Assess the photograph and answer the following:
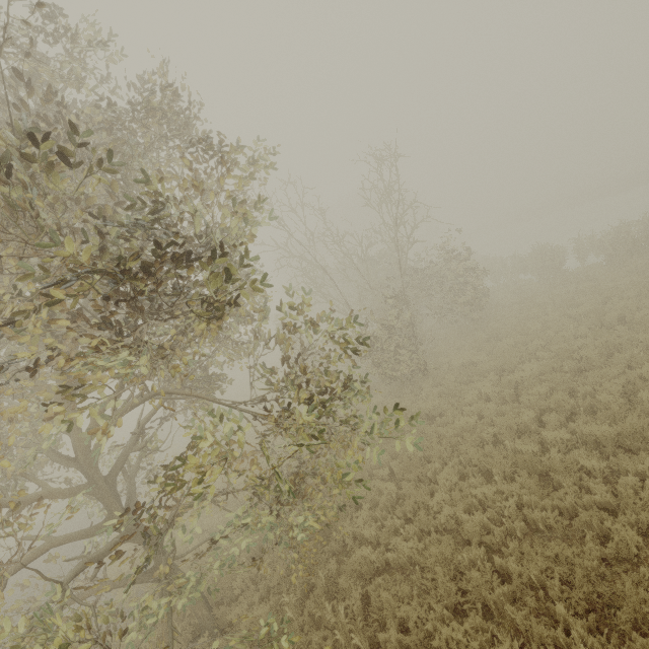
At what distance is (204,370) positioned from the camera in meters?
8.85

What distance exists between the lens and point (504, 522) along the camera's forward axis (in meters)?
6.58

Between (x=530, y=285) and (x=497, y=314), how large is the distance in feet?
14.9

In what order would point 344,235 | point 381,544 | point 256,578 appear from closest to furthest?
point 381,544 → point 256,578 → point 344,235

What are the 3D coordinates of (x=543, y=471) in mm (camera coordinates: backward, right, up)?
(-7574, 5101, -3420)

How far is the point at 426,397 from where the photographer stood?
1318cm

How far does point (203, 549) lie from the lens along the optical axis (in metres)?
9.82

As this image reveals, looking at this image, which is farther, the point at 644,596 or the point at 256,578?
the point at 256,578

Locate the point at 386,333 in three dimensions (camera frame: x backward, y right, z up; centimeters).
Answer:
(-1352, 260, -36)

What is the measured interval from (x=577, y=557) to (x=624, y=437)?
3.04 metres

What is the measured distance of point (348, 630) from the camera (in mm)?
5805

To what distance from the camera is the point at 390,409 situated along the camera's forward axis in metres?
13.0

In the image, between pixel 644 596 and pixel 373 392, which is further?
pixel 373 392

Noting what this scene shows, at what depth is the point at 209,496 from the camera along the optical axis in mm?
5605

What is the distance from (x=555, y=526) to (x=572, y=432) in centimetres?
305

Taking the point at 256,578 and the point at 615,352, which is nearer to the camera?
the point at 256,578

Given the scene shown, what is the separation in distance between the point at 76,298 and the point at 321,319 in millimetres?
3329

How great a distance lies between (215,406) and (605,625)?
24543 millimetres

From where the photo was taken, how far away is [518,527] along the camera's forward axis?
6504 mm

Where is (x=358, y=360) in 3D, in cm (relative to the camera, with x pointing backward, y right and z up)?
(-1568, 164, -174)

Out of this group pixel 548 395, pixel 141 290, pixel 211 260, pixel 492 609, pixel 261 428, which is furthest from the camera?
pixel 261 428

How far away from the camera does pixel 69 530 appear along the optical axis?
15727mm
